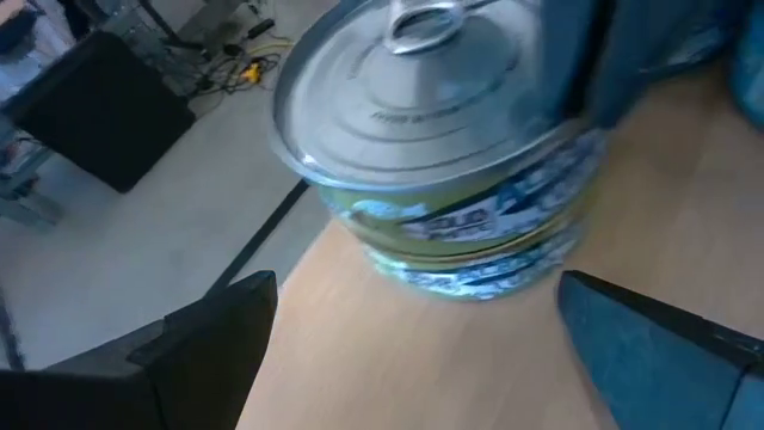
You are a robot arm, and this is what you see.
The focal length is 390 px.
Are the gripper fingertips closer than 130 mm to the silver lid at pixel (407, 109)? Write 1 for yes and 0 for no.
1

